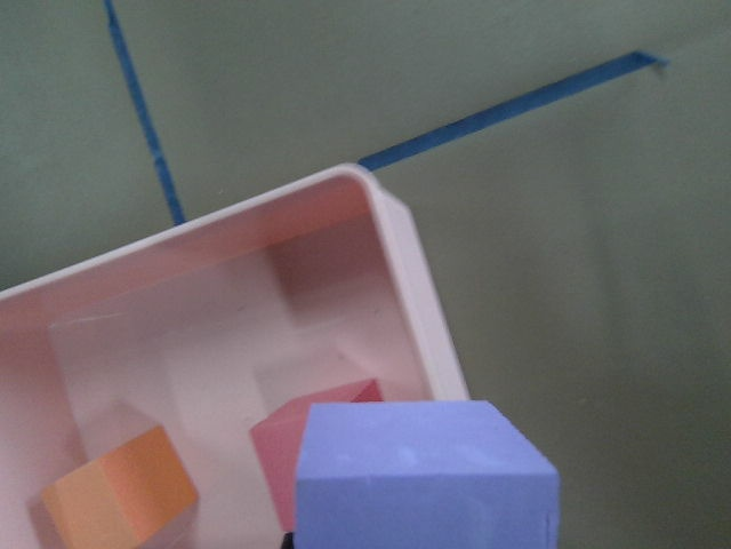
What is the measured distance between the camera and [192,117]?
367mm

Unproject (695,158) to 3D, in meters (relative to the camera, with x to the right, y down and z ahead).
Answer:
(0.175, -0.061, 0.281)

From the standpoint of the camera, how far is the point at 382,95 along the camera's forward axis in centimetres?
32.7

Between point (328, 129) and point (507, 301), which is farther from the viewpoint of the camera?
point (328, 129)

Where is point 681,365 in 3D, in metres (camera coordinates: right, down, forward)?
(0.173, 0.051, 0.291)

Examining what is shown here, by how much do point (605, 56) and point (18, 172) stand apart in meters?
0.43

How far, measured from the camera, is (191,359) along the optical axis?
1.244 feet

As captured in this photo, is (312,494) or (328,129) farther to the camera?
(328,129)

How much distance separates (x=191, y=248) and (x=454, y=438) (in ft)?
0.70

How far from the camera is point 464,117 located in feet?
1.03

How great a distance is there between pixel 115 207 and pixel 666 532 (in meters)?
0.42

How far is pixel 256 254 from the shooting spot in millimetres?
357

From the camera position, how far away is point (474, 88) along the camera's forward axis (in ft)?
1.02

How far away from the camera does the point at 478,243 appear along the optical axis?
0.32 m

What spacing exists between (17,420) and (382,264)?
28.6cm

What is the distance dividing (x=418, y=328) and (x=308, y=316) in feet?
0.46

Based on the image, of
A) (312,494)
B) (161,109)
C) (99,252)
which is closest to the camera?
(312,494)

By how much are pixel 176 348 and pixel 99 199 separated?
0.13 meters

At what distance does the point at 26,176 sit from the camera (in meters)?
0.41

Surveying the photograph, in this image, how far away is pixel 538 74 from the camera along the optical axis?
0.984ft

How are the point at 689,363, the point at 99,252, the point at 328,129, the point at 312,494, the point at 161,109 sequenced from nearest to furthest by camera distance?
the point at 312,494 < the point at 689,363 < the point at 328,129 < the point at 161,109 < the point at 99,252

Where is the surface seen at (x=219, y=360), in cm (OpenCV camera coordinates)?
(-10.4, 6.2, 37.2)

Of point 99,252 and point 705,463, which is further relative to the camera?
point 99,252
